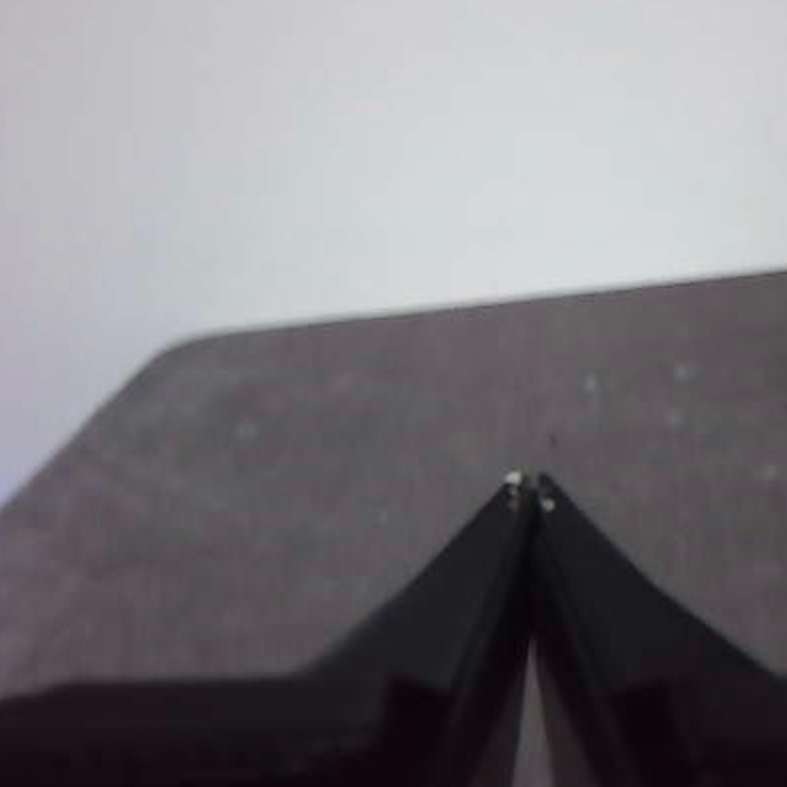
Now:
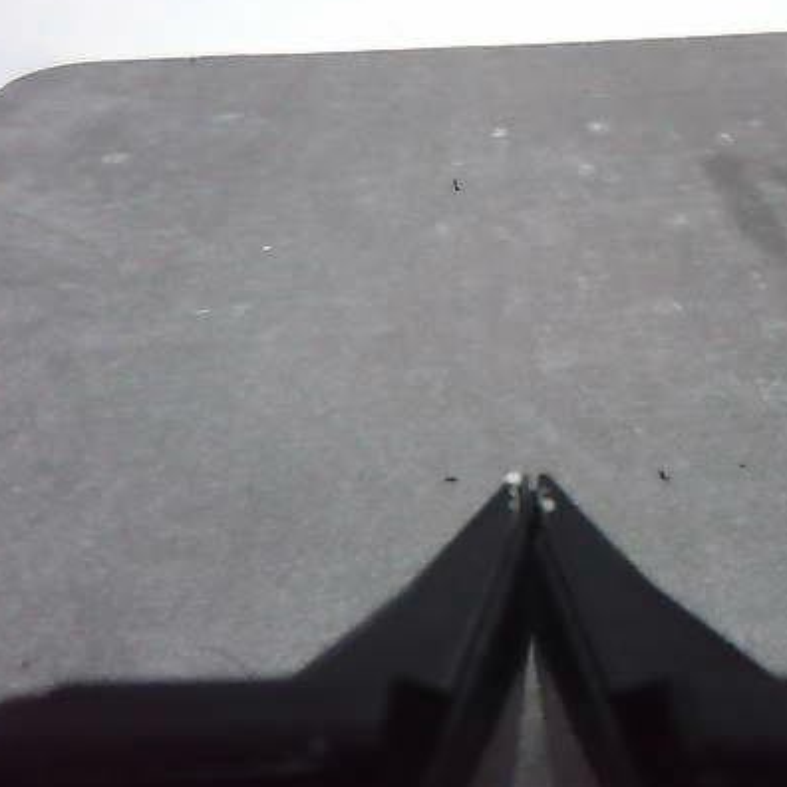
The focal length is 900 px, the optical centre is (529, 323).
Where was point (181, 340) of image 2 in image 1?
[309, 620]
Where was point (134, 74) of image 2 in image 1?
[262, 342]
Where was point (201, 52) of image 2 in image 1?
[320, 317]
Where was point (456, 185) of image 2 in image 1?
[552, 443]
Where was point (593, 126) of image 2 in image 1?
[679, 373]
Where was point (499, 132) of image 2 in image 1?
[591, 384]
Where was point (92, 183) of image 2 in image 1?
[228, 457]
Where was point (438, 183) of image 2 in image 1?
[536, 442]
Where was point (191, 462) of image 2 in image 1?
hidden
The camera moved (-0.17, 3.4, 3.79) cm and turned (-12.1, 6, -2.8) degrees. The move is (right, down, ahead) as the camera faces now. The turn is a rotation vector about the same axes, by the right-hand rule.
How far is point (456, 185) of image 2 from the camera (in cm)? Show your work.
Match in image 1: (552, 443)
Lens distortion: small
Without the rotation = (552, 443) rotated by (12.1, -6, 2.8) degrees = (456, 251)
Shift in y = 251 - 185 = 66 px
Pixels from centre = 251 - 323 = -72 px
Depth = (focal length * move down - pixels from centre * move ahead) / shift = (900 * 3.4 - (-72) * 3.79) / 66 = (3060 - (-272.88)) / 66 = 3332.88 / 66 = 50.5 cm
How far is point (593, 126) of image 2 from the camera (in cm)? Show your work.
Match in image 1: (679, 373)
Lens distortion: small
Without the rotation = (679, 373) rotated by (12.1, -6, 2.8) degrees = (586, 187)
Shift in y = 187 - 126 = 61 px
Pixels from centre = 187 - 323 = -136 px
Depth = (focal length * move down - pixels from centre * move ahead) / shift = (900 * 3.4 - (-136) * 3.79) / 61 = (3060 - (-515.44)) / 61 = 3575.44 / 61 = 58.6 cm
